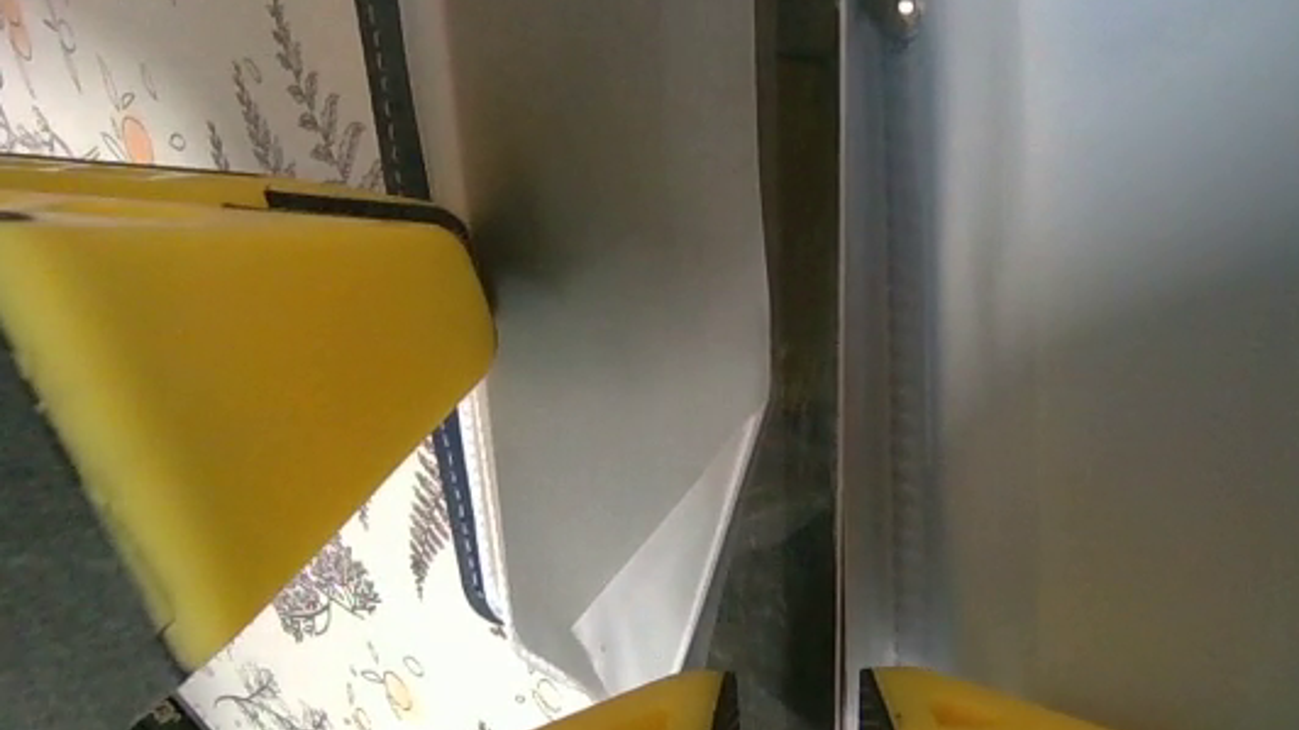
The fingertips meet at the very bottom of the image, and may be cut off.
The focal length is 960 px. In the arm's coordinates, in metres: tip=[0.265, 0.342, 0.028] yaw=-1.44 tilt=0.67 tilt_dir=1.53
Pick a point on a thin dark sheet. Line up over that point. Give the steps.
Thin dark sheet: pixel (794, 377)
Going straight down, the gripper lands at: (876, 643)
Gap right in the image ≈ -0.010 m
Gap up in the image ≈ 0.029 m
Image right, in the arm's axes = (cos(yaw), sin(yaw)) = (cos(-1.44), sin(-1.44)) = (0.130, -0.991)
Image up, in the arm's axes = (-sin(yaw), cos(yaw)) = (0.991, 0.130)
Move = gap right × image right + gap up × image up = -0.010 × (0.130, -0.991) + 0.029 × (0.991, 0.130) = (0.027, 0.014) m
Goal = tip + move = (0.265, 0.342) + (0.027, 0.014) = (0.292, 0.356) m
Length of the move = √(0.027² + 0.014²) = 0.030 m
Lined up before the move (within 0.02 m)? 0.030 ≥ 0.02, so no
